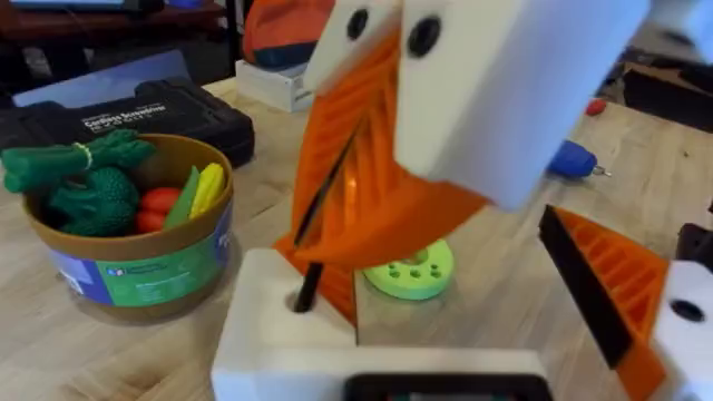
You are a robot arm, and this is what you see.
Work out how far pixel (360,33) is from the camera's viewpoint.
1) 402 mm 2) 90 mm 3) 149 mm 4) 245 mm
3) 149 mm
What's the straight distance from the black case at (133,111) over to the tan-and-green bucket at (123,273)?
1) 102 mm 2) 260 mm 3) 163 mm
2) 260 mm
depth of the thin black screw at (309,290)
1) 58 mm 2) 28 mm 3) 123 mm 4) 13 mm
3) 123 mm
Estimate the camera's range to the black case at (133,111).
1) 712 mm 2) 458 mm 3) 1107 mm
2) 458 mm
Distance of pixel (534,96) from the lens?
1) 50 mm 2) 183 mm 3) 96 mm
3) 96 mm
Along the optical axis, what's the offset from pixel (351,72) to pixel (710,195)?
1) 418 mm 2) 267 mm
1) 418 mm
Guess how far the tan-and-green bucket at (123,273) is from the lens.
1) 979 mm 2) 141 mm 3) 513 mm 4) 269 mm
4) 269 mm
